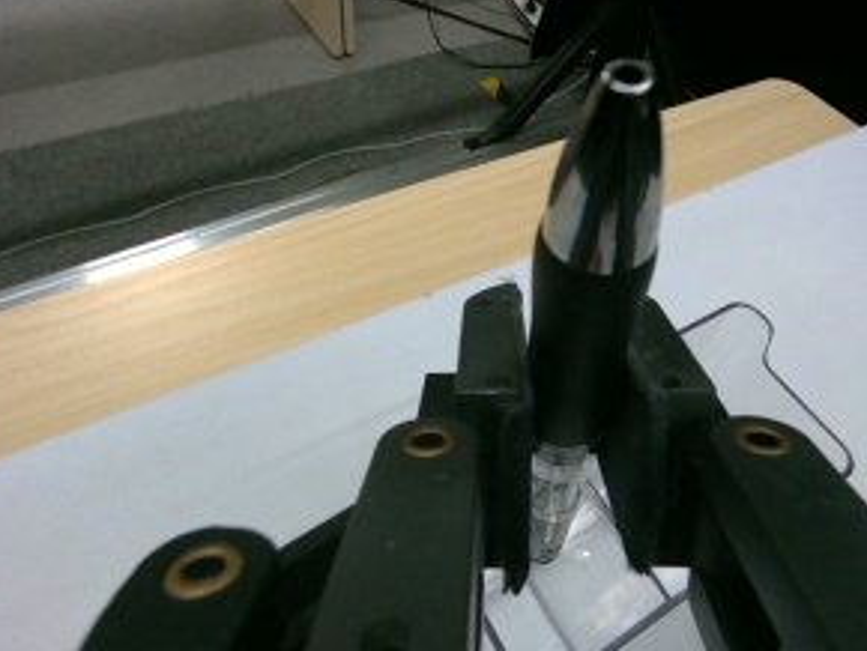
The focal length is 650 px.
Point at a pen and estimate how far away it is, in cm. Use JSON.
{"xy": [602, 219], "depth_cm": 6.8}
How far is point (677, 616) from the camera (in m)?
0.246
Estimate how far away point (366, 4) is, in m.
1.873
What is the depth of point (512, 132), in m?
1.476
